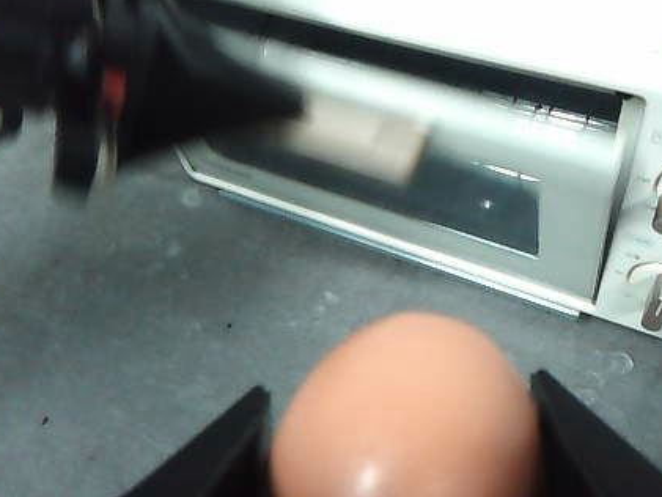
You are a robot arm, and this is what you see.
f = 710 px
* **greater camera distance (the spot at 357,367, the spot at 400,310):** The spot at 400,310.
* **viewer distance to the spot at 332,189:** 45.5 centimeters.
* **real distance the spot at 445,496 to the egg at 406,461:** 0.6 centimeters.
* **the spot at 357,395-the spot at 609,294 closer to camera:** The spot at 357,395.
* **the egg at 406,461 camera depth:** 8.8 centimeters.
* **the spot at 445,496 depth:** 8.7 centimeters.
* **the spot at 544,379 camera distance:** 11.8 centimeters.
